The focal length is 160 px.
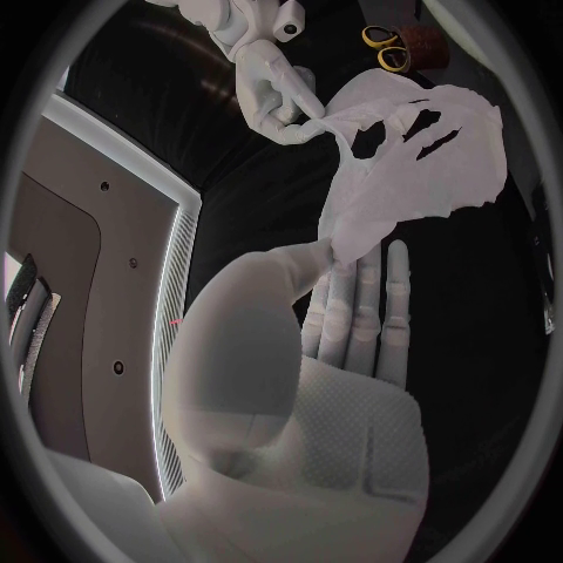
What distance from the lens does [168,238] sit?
1051 millimetres

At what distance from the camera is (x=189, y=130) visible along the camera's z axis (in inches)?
33.34

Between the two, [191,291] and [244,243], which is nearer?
[244,243]

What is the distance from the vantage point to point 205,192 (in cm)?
131.9

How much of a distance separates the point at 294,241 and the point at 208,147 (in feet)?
3.256

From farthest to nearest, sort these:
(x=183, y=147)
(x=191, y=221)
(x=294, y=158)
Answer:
(x=191, y=221) → (x=183, y=147) → (x=294, y=158)

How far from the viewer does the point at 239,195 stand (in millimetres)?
953

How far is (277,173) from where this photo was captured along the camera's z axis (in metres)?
0.796

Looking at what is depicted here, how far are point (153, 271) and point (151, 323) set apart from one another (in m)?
0.296

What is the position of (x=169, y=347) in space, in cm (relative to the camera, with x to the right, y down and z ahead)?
(-83.0, 37.7, 96.4)

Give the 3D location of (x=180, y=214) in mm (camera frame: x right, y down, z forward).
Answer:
(-871, -470, 1146)

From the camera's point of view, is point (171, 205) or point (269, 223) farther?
point (171, 205)

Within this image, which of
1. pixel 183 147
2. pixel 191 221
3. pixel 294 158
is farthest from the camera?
pixel 191 221

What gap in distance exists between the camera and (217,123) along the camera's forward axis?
850 mm

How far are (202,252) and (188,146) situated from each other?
0.704 meters

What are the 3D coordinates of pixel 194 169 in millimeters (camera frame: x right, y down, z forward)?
(-766, -786, 1125)

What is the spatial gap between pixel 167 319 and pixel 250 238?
2.657ft

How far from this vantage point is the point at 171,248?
1.073 metres

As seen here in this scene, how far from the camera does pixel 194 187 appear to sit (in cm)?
126.5

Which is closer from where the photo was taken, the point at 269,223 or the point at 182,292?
the point at 269,223

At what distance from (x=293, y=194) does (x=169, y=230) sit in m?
1.021

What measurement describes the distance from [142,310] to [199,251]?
54.9cm

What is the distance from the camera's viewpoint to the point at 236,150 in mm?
1033
